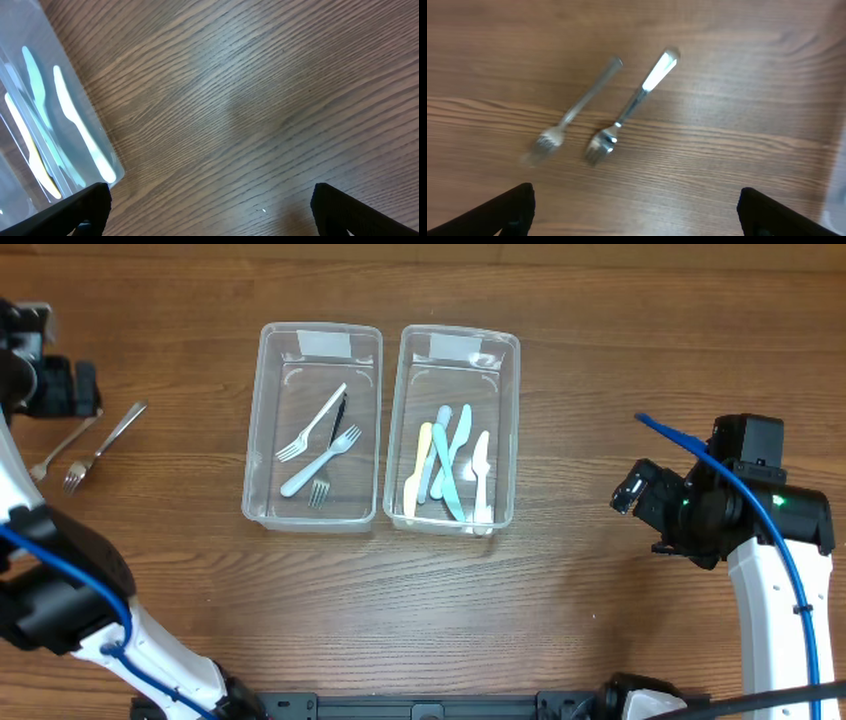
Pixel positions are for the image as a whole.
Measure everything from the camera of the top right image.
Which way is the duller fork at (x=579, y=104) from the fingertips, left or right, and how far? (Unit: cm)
7.5 centimetres to the left.
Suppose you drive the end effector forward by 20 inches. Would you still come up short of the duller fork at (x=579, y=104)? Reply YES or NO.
NO.
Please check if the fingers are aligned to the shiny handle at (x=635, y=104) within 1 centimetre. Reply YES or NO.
NO.
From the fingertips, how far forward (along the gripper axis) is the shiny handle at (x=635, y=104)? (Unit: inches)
7.1 inches.
